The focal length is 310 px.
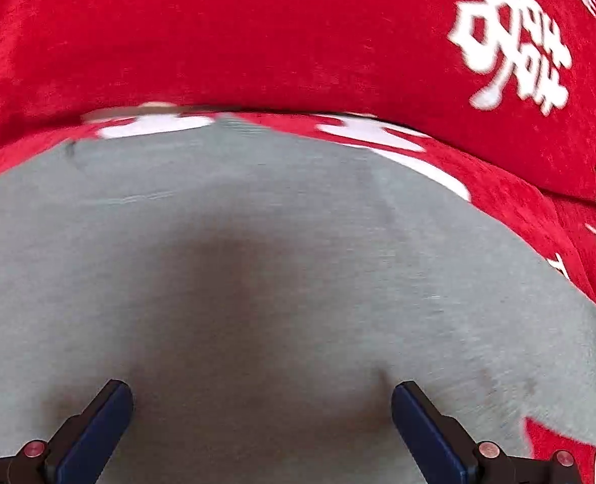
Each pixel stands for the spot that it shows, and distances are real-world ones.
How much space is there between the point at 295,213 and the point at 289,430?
4.39 inches

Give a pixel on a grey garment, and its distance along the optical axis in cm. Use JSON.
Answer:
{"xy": [259, 250], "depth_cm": 15.5}

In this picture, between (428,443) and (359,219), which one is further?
(359,219)

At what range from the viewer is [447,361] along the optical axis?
12.8 cm

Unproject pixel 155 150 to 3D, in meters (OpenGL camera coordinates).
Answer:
(-0.102, 0.071, -0.207)

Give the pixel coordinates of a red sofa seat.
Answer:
[561, 231]

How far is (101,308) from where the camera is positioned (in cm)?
12.2

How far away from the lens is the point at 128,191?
173 mm

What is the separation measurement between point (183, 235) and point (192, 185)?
0.041m

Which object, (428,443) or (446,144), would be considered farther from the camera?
(446,144)

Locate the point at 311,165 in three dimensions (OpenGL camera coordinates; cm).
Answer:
(0.9, 5.0, -20.3)

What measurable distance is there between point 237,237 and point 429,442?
0.415 feet

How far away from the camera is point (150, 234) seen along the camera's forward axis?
0.500 ft

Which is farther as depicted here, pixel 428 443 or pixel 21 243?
pixel 21 243

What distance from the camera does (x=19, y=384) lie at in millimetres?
88

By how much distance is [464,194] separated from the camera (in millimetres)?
241

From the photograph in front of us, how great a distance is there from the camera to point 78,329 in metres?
0.113

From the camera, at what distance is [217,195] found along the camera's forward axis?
17.6 centimetres

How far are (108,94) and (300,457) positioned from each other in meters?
0.294
